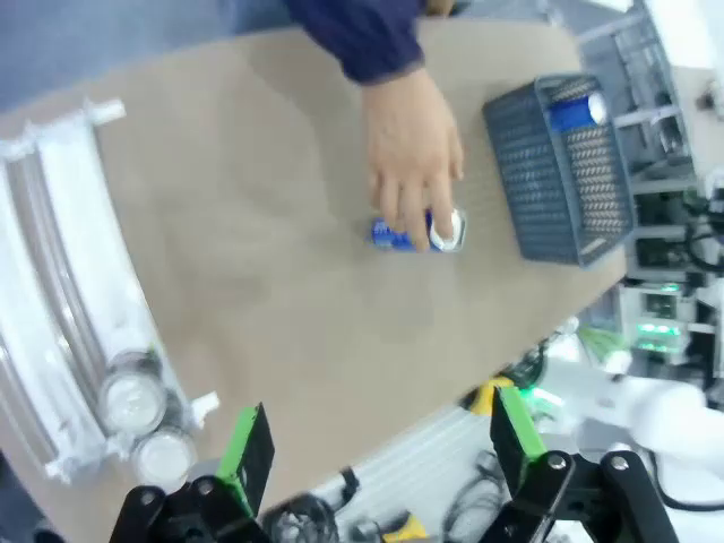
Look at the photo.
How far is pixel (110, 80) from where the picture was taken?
0.373 m.

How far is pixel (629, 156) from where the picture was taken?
2.231 m.

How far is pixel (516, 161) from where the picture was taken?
0.589 m.

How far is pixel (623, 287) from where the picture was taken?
2.289 m.

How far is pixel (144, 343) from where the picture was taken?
0.410 m.

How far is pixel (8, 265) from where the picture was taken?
0.333 m.

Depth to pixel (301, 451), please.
0.509 m.

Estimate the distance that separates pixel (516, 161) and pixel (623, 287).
2.245 m.

